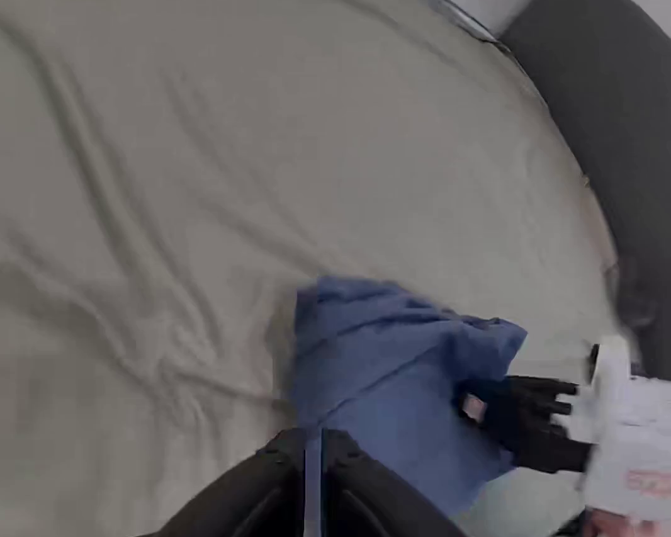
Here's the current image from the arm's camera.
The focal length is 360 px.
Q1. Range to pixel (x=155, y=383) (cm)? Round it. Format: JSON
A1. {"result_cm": 18}

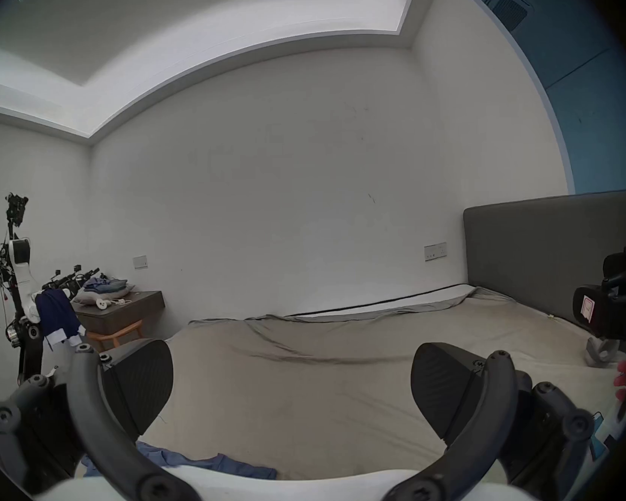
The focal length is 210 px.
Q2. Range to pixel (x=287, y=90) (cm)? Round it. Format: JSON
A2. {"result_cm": 121}

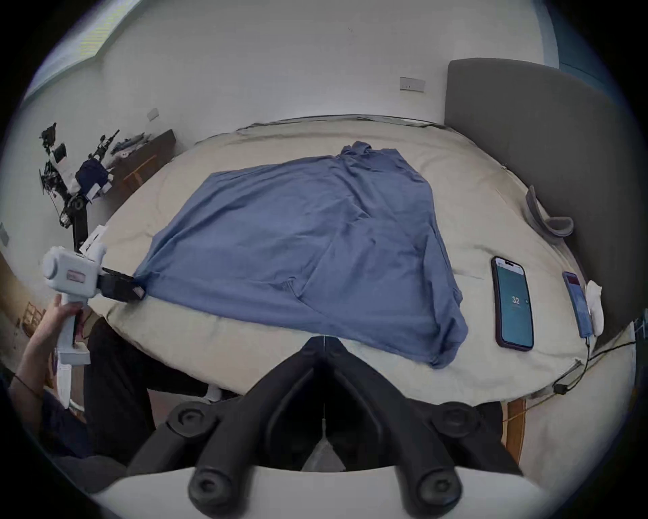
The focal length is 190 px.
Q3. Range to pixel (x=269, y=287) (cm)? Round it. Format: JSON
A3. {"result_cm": 27}

